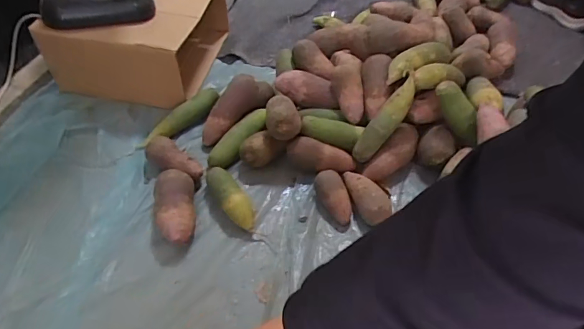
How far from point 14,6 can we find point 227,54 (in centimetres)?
51.5

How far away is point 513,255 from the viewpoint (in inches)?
6.07

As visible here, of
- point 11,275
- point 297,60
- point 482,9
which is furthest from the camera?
point 482,9

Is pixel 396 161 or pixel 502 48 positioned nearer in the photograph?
pixel 396 161

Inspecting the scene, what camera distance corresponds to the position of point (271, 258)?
78.5 cm

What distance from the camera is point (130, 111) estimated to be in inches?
40.47

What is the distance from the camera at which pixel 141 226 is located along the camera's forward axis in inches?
32.48

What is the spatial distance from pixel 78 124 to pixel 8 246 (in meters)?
0.338

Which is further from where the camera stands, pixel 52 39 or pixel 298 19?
pixel 298 19

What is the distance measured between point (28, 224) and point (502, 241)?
2.925ft

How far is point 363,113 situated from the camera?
0.937 m

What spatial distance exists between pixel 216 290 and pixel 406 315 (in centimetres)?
62.7

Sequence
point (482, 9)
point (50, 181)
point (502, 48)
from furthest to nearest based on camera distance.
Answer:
point (482, 9) > point (502, 48) > point (50, 181)

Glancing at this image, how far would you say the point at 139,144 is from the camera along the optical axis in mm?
1002

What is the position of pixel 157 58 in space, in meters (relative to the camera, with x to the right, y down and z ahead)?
(-0.302, -0.239, 0.960)

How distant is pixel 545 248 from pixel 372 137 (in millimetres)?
742

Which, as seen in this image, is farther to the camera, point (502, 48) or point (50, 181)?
point (502, 48)

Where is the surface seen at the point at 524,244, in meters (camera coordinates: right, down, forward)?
(0.084, 0.029, 0.154)

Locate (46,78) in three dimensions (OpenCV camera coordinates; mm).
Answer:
(-630, -219, 1094)

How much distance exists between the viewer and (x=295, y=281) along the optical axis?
0.743 metres

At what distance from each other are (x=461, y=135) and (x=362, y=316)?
2.609 ft

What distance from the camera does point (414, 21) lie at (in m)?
1.206

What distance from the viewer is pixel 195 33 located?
1201 millimetres
